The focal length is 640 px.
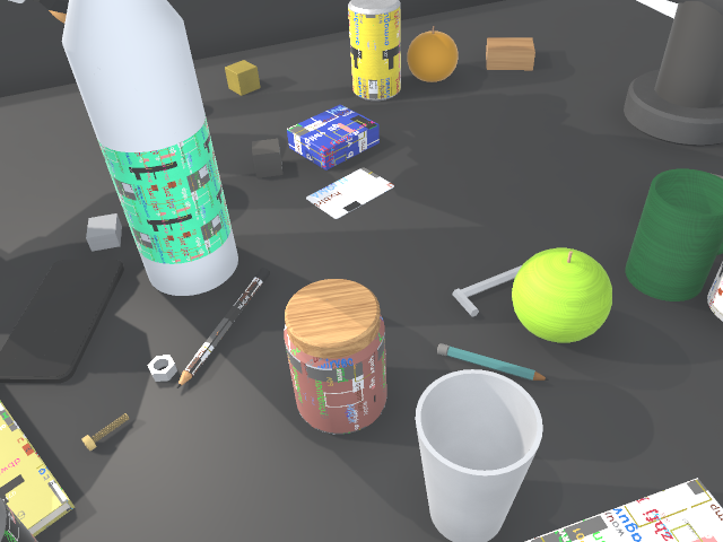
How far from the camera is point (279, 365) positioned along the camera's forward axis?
1.740ft

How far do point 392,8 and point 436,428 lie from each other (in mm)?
573

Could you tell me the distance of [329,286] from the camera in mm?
450

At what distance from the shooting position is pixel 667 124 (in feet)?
2.42

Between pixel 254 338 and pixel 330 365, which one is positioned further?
pixel 254 338

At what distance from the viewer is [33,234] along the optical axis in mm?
679

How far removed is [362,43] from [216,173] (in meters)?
0.35

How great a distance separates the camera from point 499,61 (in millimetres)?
907

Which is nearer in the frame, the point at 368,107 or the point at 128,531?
the point at 128,531

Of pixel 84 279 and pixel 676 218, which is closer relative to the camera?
pixel 676 218

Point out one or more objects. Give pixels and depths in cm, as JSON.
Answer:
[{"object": "jar", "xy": [337, 355], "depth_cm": 41.6}, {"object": "bolt", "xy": [104, 431], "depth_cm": 48.1}, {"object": "hex key", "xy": [481, 287], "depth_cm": 57.8}, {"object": "block", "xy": [267, 158], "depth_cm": 72.3}]

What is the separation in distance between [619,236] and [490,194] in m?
0.14

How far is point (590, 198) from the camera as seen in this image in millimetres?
680

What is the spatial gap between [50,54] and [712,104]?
876 millimetres

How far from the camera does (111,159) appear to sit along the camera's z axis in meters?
0.51

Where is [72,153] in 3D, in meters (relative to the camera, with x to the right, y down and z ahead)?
(-0.361, -0.148, 0.800)

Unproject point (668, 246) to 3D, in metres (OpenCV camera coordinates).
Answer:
(0.254, -0.020, 0.530)

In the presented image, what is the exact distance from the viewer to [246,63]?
89.4 cm
